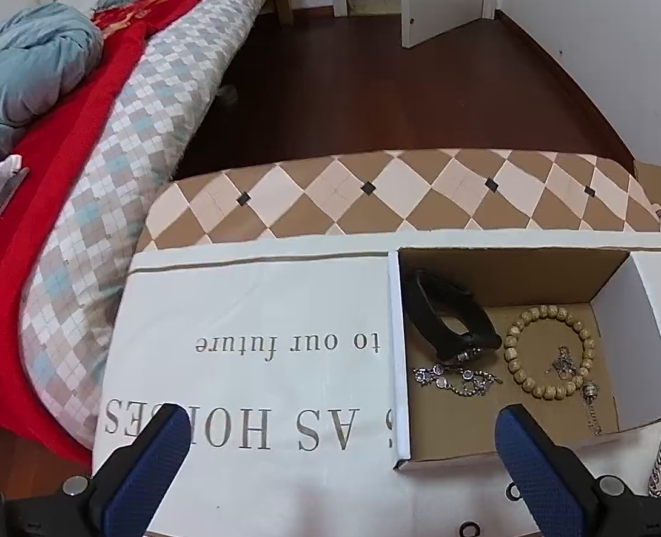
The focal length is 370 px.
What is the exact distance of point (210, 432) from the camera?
0.775ft

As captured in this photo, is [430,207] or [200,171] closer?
[430,207]

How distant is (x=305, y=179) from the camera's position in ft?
1.189

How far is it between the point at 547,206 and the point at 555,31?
1.534 metres

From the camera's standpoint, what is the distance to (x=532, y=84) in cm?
127.0

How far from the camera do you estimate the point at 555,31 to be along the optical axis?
117.3 cm

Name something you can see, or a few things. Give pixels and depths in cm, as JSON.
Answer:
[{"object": "bed", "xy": [145, 117], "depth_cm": 47.6}]

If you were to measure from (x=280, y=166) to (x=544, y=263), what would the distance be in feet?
0.888

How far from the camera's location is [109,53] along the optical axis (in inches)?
22.77

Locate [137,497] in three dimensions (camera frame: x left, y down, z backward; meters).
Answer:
(0.047, 0.054, -0.068)

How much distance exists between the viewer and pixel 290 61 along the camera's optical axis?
148.4cm

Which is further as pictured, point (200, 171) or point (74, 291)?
point (200, 171)

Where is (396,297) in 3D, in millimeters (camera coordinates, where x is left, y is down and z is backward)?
(-36, 16, -202)

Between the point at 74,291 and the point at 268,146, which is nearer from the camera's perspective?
the point at 74,291

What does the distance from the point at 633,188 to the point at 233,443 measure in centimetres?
48.8

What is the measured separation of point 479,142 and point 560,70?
718mm

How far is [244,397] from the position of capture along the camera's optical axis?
0.249m

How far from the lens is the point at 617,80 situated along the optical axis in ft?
2.847
